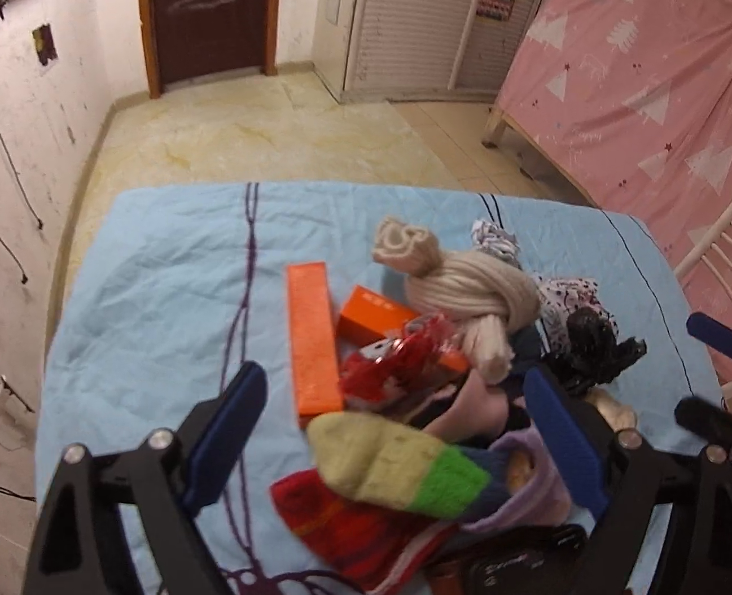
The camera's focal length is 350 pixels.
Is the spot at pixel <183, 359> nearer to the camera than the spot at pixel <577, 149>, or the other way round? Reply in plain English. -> Of the spot at pixel <577, 149> and the spot at pixel <183, 359>, the camera is closer to the spot at pixel <183, 359>.
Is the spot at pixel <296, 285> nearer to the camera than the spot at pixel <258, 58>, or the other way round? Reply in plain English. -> Of the spot at pixel <258, 58> and the spot at pixel <296, 285>, the camera is closer to the spot at pixel <296, 285>.
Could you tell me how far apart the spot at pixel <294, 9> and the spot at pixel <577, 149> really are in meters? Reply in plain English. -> Measured in 3D, the distance from the spot at pixel <294, 9> to the spot at pixel <577, 149> is 1.91 meters.
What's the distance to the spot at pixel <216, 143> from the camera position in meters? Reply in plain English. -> The estimated depth of the spot at pixel <216, 143> from the camera is 1.49 meters.
